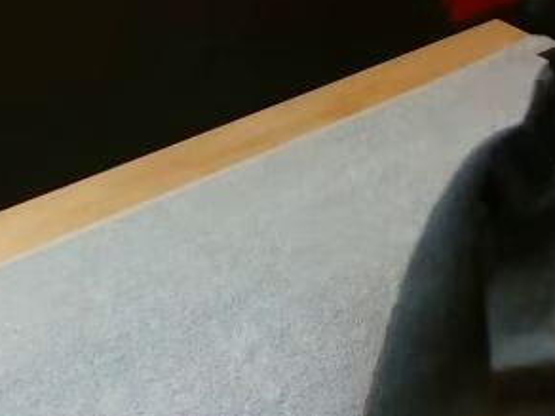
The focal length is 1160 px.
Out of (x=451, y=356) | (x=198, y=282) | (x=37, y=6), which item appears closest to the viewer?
(x=451, y=356)

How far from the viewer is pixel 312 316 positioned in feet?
1.976

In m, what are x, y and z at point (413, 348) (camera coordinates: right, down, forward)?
(0.053, 0.055, 0.447)

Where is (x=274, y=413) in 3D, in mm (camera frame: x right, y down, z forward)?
(-2, 97, 545)

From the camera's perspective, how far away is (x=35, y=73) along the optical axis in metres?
0.894

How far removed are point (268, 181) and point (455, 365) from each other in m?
0.279

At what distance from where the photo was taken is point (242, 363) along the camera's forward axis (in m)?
0.574

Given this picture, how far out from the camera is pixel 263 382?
1.843ft

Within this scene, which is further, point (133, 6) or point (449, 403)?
point (133, 6)

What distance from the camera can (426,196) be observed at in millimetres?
689

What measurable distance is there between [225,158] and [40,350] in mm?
197

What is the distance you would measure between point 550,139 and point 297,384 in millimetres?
215

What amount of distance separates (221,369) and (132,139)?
0.291m

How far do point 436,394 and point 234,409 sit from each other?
0.416 ft

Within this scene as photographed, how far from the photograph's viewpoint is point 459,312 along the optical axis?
0.441 metres

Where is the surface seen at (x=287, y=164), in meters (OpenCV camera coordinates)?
(0.007, -0.027, 0.722)

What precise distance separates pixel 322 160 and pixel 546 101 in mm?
337

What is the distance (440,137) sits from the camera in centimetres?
74.1

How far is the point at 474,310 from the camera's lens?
0.444m

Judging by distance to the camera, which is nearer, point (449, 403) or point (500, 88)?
point (449, 403)

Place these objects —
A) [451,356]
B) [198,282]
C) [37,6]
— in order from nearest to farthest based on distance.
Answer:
1. [451,356]
2. [198,282]
3. [37,6]

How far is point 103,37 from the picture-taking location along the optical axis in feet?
3.092

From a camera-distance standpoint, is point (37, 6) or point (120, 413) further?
point (37, 6)
